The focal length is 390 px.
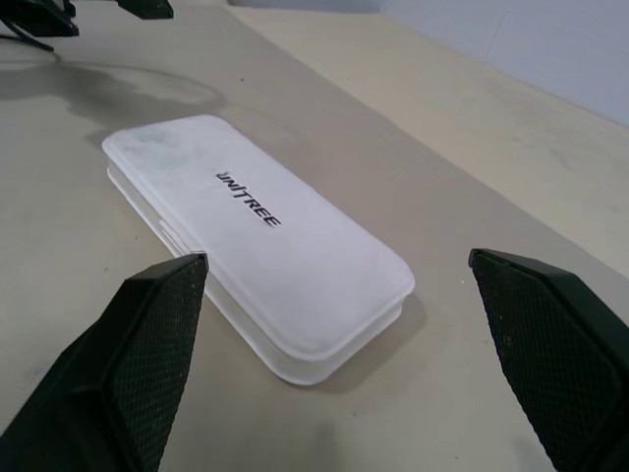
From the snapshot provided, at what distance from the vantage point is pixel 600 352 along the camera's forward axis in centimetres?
5.9

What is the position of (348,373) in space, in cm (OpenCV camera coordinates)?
(1.9, 6.6, 18.6)

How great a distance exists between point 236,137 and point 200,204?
8.3 cm

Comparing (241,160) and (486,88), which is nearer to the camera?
(241,160)

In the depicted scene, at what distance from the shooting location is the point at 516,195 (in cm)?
36.0

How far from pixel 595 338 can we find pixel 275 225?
167 mm

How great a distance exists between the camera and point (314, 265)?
0.195m

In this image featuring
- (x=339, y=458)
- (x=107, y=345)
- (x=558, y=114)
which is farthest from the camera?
(x=558, y=114)

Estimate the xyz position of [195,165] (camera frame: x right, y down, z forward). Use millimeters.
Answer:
(-71, -44, 243)

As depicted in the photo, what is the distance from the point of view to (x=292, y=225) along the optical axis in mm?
216

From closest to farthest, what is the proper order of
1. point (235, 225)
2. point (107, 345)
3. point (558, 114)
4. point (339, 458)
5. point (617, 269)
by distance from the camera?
point (107, 345)
point (339, 458)
point (235, 225)
point (617, 269)
point (558, 114)

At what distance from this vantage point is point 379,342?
202 mm

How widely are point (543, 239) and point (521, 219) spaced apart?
25mm

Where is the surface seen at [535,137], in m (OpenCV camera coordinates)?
(0.290, -0.127, 0.494)

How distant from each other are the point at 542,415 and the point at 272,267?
0.436 feet

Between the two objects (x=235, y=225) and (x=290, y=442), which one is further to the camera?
(x=235, y=225)

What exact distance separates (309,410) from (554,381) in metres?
0.120

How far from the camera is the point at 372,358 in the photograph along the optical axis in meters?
0.194

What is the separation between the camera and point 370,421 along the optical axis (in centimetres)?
16.9

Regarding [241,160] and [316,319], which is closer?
[316,319]

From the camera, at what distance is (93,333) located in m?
0.063

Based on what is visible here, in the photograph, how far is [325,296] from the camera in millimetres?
181

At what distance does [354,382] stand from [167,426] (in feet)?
0.402
